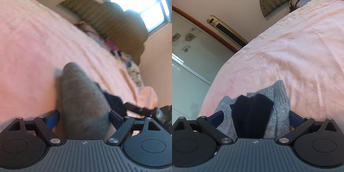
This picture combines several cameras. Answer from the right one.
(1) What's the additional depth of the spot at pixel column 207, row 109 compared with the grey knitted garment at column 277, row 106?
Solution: 346 mm.
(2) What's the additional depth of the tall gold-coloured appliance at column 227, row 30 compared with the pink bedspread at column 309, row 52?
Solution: 896 mm.
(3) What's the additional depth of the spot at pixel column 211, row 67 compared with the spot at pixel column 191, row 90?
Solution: 294 mm.
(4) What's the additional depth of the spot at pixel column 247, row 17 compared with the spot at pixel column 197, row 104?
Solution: 216 mm.
